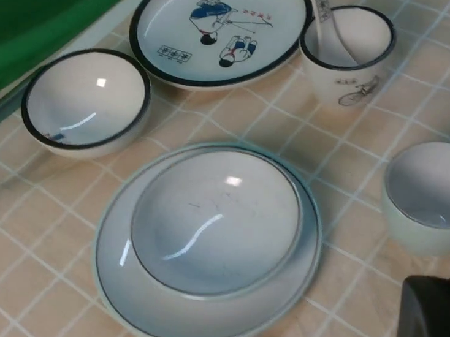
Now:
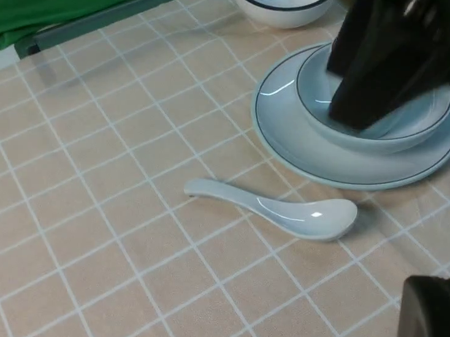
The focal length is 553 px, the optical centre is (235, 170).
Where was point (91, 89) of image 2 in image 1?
out of view
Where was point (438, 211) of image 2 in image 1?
[323, 330]
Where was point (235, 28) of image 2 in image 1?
[53, 164]
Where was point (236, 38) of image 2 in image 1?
[57, 176]
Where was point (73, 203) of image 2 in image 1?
out of view
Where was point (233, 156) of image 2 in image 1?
out of view
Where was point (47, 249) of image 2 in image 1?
out of view
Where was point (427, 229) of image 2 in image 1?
out of view
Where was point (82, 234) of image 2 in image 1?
out of view
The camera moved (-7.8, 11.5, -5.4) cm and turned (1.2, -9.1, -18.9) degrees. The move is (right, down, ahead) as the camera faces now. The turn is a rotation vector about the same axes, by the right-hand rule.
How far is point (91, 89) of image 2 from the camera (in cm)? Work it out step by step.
Match in image 1: out of view, so can't triangulate
Depth ≈ 54.3 cm
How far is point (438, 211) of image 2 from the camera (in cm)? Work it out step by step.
Match in image 1: (323, 330)
Lens distortion: small
With the camera's turn undone = (323, 330) rotated by (-1.2, 9.1, 18.9) degrees = (354, 383)
Disparity in y = 383 − 211 = 172 px
Pixels from centre = 383 − 170 = 213 px
Depth = (focal length × move down − pixels from centre × move ahead) / disparity = (553 × 11.5 − 213 × (-5.4)) / 172 = (6359.5 − (-1150.2)) / 172 = 7509.7 / 172 = 43.7 cm
